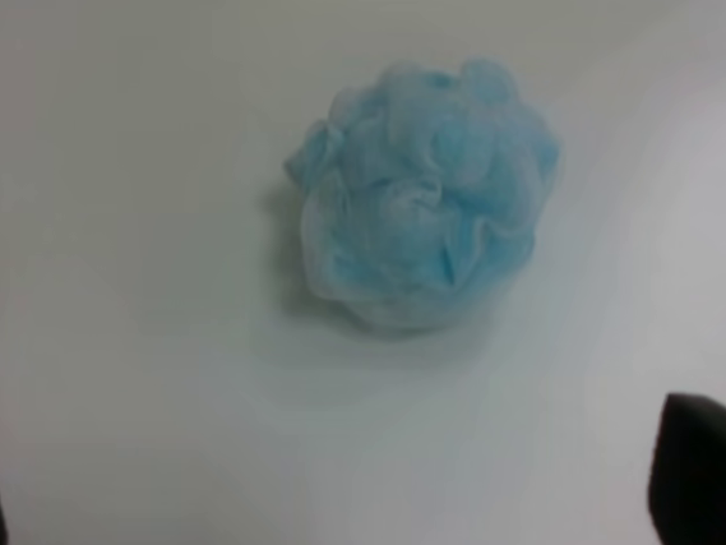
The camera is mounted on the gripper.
(1) What's the depth to the pouf at (426, 192) (centimetres)? Format: JSON
Solution: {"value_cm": 33.1}
(2) What's the distance between the surface at (207, 46) and the pouf at (426, 192) (centimetres)? Format: JSON
Solution: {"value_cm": 27.4}
(3) At what distance from the camera does the surface at (296, 26) appear (centimetres)? Format: JSON
Solution: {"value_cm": 54.7}
(4) Based on this photo, what's the distance between the surface at (477, 133) and the surface at (239, 180) (centimetres)? Format: JSON
Solution: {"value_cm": 18.6}
(5) Depth of the surface at (207, 46) minus depth of the surface at (477, 133) (centimetres)? Format: JSON
Solution: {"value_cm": 20.8}
(6) Which is the more distant of the surface at (549, 225) and the surface at (508, 193)? Format: JSON
Solution: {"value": "surface at (549, 225)"}
(7) please estimate depth for the surface at (304, 180)
In centimetres, please. Format: JSON
Solution: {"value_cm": 38.8}
